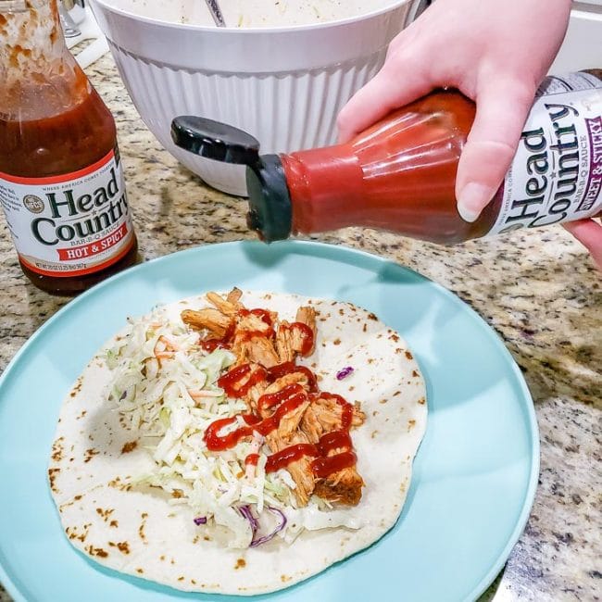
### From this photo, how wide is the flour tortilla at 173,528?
19 cm

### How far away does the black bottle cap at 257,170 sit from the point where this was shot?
42 cm

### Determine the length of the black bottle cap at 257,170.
6 cm

